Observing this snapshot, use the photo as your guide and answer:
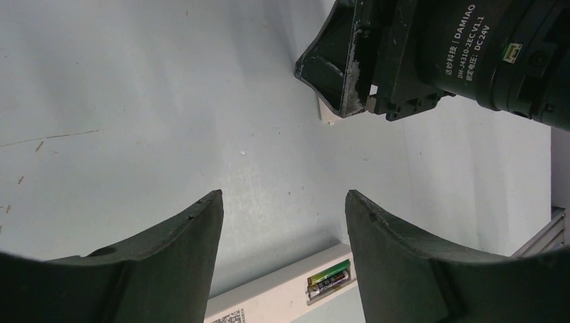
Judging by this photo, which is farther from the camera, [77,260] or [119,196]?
[119,196]

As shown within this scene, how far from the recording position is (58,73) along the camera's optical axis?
0.155m

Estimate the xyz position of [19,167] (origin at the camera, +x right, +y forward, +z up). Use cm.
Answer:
(-14.0, 14.9, -0.3)

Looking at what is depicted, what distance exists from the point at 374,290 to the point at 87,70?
0.184 meters

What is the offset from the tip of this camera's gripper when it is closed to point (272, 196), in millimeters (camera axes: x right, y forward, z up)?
(-10, 82, -8)

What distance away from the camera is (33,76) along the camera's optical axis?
0.492ft

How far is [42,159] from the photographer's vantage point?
0.505 ft

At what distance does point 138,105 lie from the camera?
17.7 cm

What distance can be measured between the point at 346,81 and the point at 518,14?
77mm

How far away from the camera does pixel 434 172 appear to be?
35.0 centimetres

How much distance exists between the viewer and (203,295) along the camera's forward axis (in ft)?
0.370

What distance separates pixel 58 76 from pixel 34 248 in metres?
0.094

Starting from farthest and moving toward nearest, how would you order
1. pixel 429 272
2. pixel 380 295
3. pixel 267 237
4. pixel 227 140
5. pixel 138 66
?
pixel 267 237
pixel 227 140
pixel 138 66
pixel 380 295
pixel 429 272

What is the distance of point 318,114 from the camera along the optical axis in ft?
0.821

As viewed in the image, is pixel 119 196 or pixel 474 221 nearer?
pixel 119 196

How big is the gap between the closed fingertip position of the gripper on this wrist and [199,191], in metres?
0.078

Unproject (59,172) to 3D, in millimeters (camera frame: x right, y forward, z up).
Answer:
(-126, 158, -6)

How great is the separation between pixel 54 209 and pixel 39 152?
0.105 feet

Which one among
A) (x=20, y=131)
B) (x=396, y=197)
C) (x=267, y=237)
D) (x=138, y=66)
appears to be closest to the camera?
(x=20, y=131)

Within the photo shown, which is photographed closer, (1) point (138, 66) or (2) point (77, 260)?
(2) point (77, 260)

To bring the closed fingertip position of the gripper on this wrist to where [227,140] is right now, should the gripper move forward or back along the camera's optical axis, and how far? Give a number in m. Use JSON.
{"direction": "forward", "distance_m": 0.059}

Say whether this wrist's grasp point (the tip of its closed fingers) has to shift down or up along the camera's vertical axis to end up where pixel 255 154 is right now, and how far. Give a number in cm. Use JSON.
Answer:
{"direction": "up", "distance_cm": 2.5}

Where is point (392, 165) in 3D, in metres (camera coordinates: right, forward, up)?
(0.112, 0.307, -0.004)

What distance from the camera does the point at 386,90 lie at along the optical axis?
153 millimetres

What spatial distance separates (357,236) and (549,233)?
0.676 m

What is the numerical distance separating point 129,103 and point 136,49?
0.108 feet

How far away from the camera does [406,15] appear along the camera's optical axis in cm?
13.3
